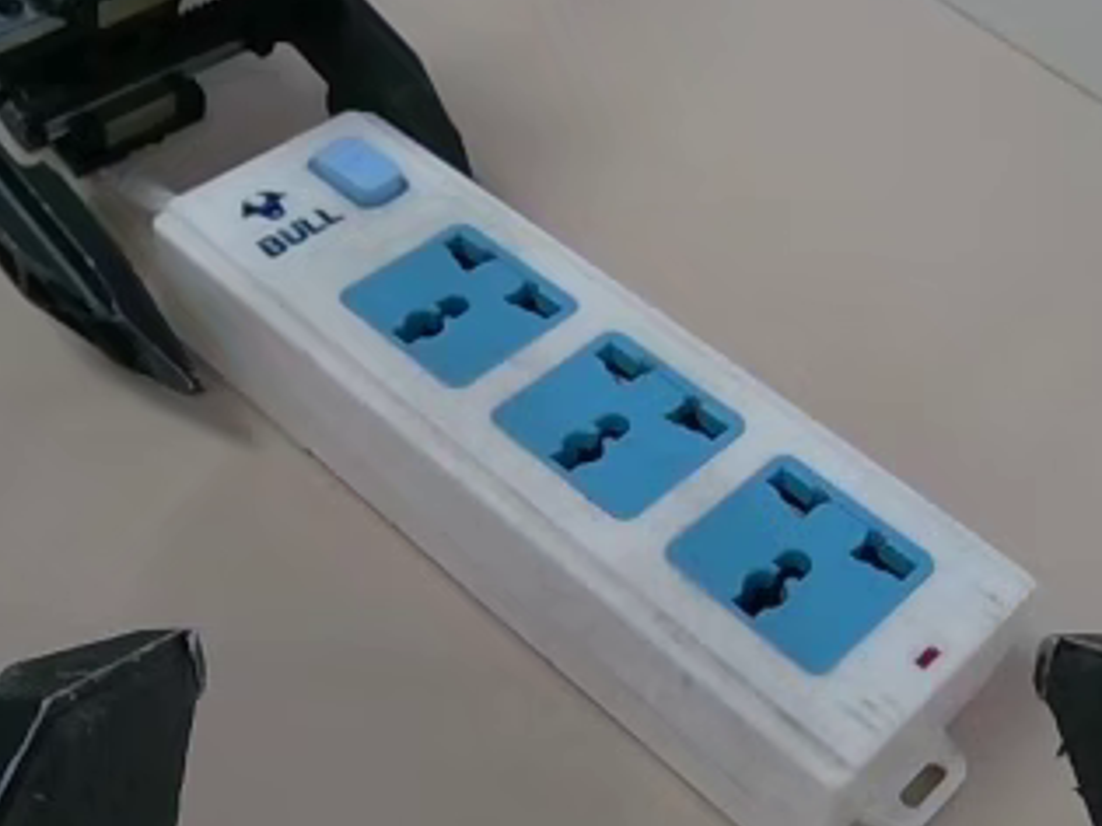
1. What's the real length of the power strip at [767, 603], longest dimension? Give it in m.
In real life, the power strip at [767, 603] is about 0.182m long.
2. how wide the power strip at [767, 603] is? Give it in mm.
The breadth of the power strip at [767, 603] is about 62mm.
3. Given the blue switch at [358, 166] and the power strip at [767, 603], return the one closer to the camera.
In the comparison between the blue switch at [358, 166] and the power strip at [767, 603], the closer to the camera is the power strip.
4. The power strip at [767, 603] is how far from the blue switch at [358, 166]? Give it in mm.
The 3D distance between the blue switch at [358, 166] and the power strip at [767, 603] comes to 127mm.
